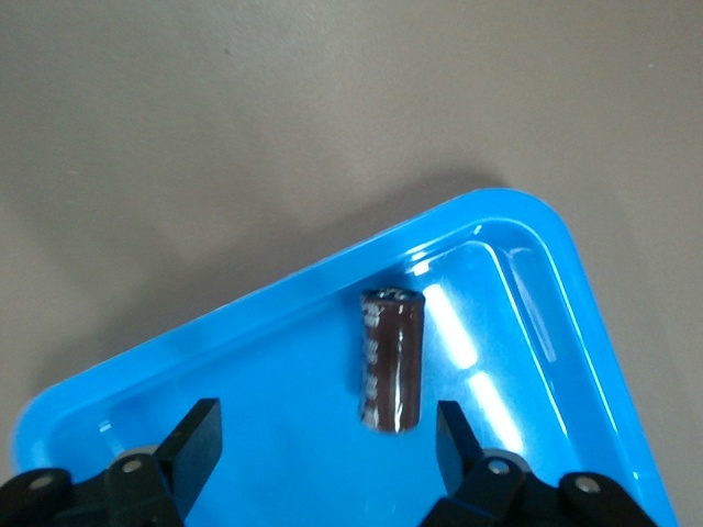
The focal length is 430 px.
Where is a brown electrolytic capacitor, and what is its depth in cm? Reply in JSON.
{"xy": [390, 357], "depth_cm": 18.6}
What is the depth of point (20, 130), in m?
0.19
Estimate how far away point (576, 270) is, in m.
0.17
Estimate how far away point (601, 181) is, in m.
0.20
